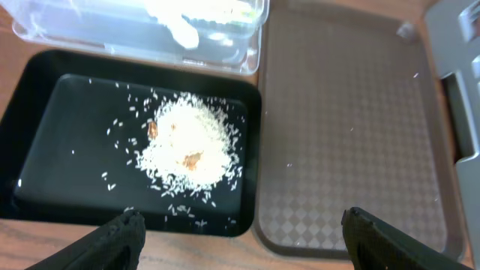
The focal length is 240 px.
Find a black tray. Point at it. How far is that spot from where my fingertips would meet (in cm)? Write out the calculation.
Where the fingertips would meet: at (239, 222), depth: about 9.5 cm
Black tray: at (76, 87), depth: about 30.8 cm
Ahead = object depth - fingertip depth = 30.8 - 9.5 = 21.3 cm
Right of the fingertips: about -21.1 cm
Down from the fingertips: about -9.6 cm
Straight-line distance = sqrt(ahead^2 + right^2 + down^2) = sqrt(21.3^2 + (-21.1)^2 + (-9.6)^2) = 31.5 cm
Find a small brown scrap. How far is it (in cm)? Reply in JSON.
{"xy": [152, 126], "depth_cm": 30.8}
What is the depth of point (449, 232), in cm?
33.7
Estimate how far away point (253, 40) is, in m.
0.376
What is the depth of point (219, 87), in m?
0.323
